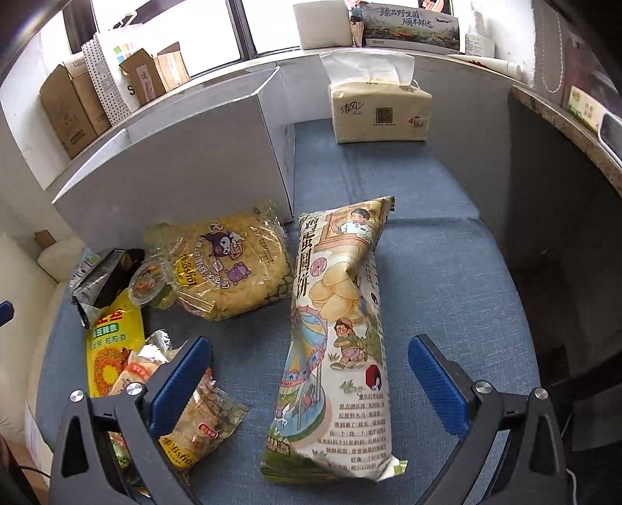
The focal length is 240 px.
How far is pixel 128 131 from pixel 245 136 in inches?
13.07

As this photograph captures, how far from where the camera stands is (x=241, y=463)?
10.7 cm

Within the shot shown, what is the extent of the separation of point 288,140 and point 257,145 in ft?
0.356

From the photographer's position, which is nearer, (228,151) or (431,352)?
(431,352)

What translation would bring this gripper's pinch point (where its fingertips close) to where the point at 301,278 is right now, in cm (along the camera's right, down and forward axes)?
(-0.4, -3.1, 0.1)

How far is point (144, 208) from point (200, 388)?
0.170 metres

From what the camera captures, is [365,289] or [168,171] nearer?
[365,289]

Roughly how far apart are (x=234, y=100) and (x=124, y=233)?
191 mm

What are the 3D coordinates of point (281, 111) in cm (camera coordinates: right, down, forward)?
(-2.7, -16.8, 21.5)

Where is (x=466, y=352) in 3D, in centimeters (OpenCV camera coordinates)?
(10.4, 5.5, 12.4)

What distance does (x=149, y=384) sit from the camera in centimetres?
6.6

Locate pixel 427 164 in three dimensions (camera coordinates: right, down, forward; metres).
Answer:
(0.146, -0.126, 0.244)

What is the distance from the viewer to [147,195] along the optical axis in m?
0.174

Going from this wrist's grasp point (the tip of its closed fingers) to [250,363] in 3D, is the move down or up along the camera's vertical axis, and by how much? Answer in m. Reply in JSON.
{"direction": "down", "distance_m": 0.026}

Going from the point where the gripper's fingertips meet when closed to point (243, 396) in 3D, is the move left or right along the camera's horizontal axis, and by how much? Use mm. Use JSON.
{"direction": "left", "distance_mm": 41}

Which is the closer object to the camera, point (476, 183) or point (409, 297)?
point (409, 297)

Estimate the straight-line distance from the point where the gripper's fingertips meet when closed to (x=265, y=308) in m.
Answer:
0.050

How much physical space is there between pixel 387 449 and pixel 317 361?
2.12 inches

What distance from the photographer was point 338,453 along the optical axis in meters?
0.076

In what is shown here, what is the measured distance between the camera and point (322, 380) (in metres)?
0.091

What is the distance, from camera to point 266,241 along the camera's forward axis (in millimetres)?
164

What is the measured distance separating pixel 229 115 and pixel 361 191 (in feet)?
0.479

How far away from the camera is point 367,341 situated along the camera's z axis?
0.330 feet

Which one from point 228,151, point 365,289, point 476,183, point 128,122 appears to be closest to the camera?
point 365,289

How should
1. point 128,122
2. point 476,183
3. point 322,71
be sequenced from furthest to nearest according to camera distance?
1. point 476,183
2. point 128,122
3. point 322,71

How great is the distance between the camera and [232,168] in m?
0.164

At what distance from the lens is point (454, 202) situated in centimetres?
20.1
